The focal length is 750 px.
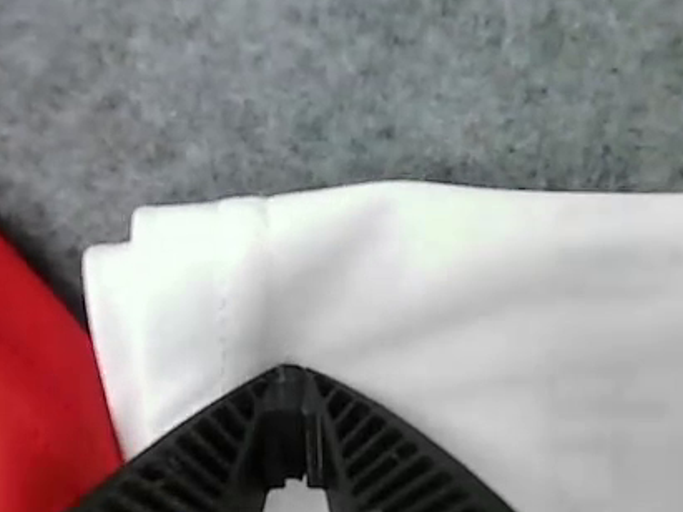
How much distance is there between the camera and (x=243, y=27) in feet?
0.361

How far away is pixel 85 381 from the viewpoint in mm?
110

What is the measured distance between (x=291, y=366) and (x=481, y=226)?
0.036 metres

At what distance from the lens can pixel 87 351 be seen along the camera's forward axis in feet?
0.369

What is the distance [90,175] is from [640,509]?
101 mm

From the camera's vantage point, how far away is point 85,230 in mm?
115

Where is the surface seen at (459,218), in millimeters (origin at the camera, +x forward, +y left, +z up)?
(113, -18, 6)

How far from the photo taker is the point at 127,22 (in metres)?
0.110

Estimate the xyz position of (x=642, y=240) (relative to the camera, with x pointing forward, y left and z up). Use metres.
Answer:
(0.114, -0.045, 0.002)

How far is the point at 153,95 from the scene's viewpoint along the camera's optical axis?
112 mm

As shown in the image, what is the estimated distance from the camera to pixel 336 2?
0.109 metres

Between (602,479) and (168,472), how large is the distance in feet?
0.225

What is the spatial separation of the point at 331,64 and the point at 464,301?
4.1 cm

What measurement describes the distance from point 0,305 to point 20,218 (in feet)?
0.052

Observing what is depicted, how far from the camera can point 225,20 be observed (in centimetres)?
11.0

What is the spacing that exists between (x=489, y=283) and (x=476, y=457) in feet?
0.095

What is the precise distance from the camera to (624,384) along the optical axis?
0.389ft

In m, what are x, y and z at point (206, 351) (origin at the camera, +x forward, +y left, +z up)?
(0.114, 0.020, -0.015)
